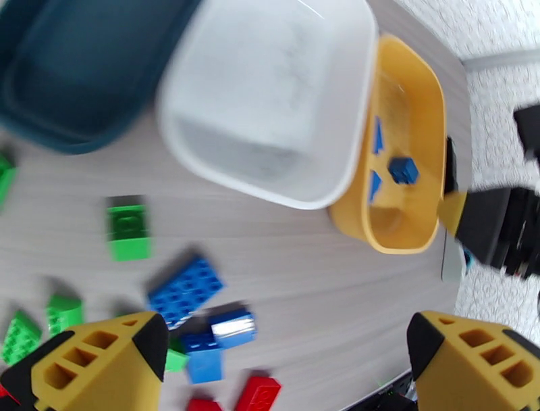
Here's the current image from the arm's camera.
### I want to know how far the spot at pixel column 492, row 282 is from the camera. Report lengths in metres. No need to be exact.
0.52 m

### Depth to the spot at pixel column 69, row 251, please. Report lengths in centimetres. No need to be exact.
18 cm

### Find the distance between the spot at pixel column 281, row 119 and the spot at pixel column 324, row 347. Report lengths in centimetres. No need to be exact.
28 cm

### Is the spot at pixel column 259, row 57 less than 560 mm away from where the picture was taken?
yes

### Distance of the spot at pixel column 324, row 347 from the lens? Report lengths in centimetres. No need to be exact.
33 cm

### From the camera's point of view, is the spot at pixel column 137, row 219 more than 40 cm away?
no

